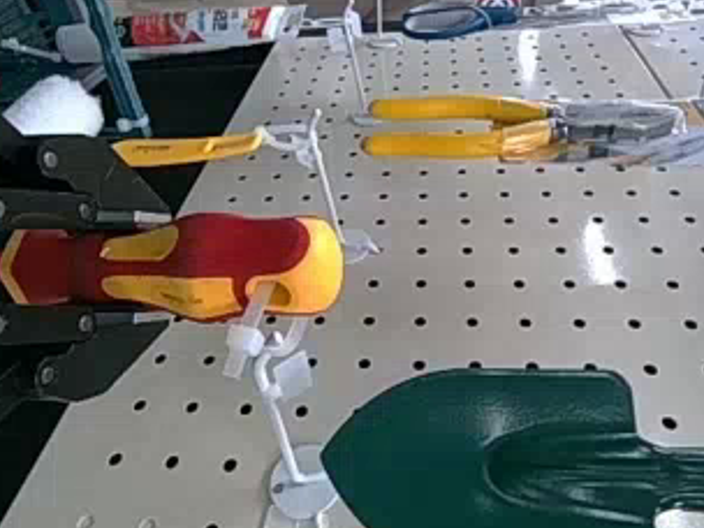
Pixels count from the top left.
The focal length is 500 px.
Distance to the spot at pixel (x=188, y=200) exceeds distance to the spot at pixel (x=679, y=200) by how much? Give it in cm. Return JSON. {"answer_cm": 6.6}
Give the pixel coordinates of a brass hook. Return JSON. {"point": null}
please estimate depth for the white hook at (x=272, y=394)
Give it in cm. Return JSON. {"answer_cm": 17.4}
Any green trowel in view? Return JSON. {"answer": true}
